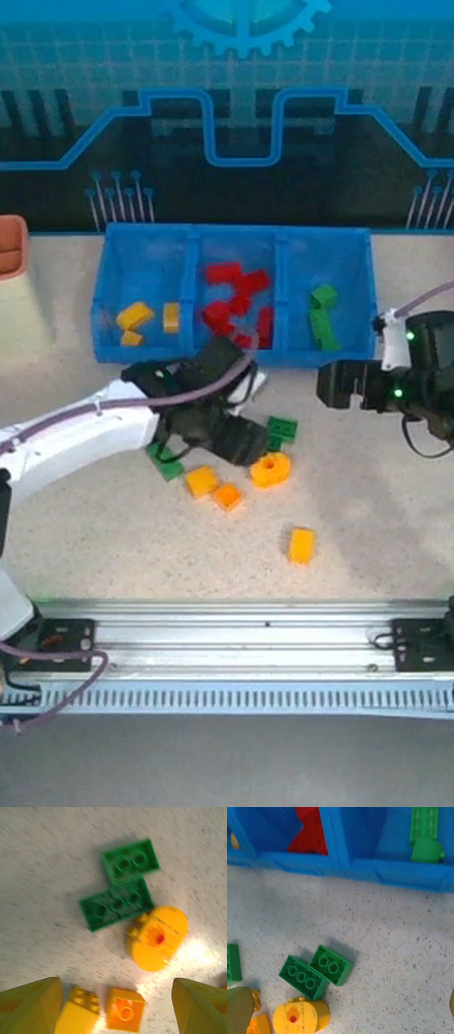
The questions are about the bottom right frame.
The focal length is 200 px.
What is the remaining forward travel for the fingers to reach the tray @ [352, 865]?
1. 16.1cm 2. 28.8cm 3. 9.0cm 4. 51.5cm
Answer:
1
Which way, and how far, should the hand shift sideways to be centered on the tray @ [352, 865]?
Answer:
0.3cm to the right
